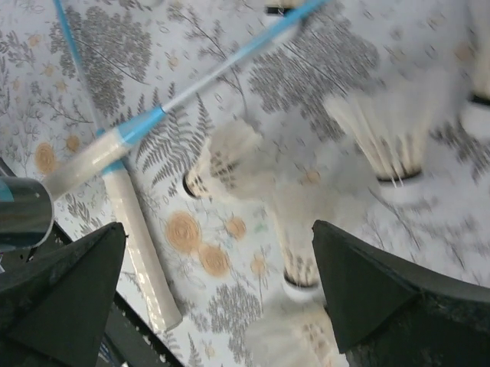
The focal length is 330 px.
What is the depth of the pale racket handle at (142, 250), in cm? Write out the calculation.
True size ≈ 15.8 cm
Edge pixels: (116, 170), (169, 329)
Size in pixels = √((169 - 116)² + (329 - 170)²) = 168 px
Distance from the camera = focal length · true size / size in pixels = 330 · 15.8 / 168 = 31.0 cm
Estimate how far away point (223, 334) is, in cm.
30.4
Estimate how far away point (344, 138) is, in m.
0.239
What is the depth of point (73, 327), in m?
0.097
